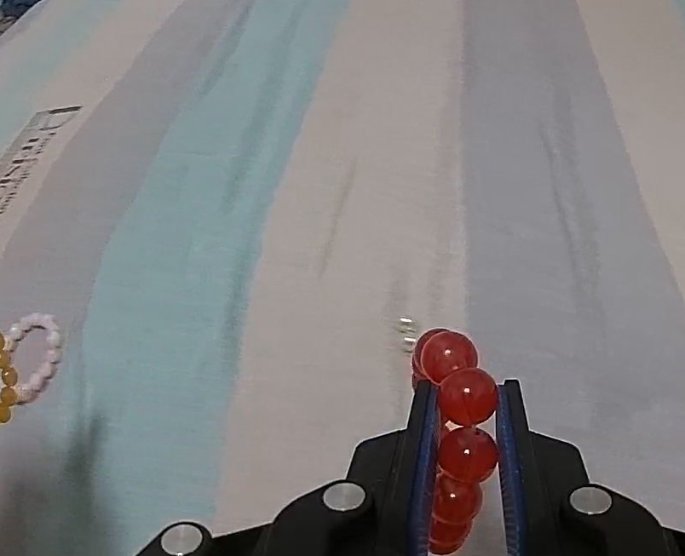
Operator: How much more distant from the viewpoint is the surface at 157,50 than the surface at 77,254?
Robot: 0.213 m
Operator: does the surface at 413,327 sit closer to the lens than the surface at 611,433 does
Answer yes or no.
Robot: no
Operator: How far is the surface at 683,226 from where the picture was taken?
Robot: 0.316 m
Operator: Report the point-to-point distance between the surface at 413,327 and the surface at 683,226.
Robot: 0.210 m
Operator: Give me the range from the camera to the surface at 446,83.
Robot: 0.463 m
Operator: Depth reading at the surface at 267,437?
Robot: 0.291 m
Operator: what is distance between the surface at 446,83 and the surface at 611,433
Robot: 0.348 m
